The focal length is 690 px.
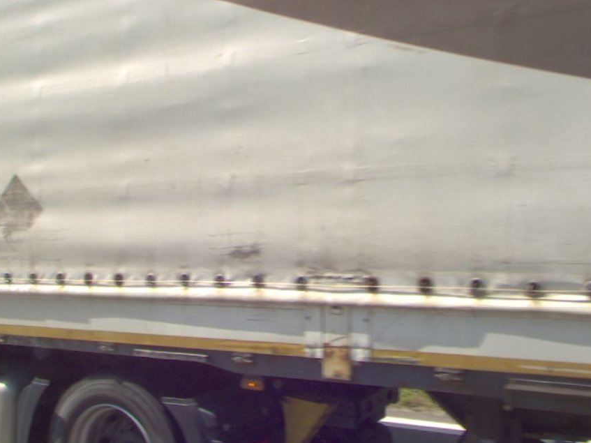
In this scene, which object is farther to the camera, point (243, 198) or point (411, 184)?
point (243, 198)

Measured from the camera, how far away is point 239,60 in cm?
316

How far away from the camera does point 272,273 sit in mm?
3034

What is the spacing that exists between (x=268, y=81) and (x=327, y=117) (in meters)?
0.32

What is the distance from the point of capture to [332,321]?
9.66 feet

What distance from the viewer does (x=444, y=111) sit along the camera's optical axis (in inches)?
111

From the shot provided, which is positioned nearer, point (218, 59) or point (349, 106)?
point (349, 106)

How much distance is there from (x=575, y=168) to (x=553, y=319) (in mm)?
526

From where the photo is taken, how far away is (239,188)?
10.3 feet

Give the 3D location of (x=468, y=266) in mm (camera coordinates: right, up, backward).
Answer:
(663, -171, -2735)

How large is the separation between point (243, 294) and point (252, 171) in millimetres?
537

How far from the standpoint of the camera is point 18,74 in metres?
3.74

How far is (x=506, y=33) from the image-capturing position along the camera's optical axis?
2.70 m

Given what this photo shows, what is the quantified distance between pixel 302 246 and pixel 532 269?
929 millimetres

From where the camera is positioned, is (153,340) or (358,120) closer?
(358,120)

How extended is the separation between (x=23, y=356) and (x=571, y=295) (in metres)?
3.21

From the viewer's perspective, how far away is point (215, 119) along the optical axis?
3.19 m

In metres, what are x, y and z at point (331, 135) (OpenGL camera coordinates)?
(0.15, 0.35, -2.98)

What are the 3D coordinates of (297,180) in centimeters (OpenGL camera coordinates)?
(0, 17, -303)

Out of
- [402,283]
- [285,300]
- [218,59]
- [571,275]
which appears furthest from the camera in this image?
[218,59]

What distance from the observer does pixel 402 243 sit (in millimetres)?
2832

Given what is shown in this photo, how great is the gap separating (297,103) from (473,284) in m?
1.04

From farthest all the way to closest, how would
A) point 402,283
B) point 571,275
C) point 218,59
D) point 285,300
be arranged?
1. point 218,59
2. point 285,300
3. point 402,283
4. point 571,275
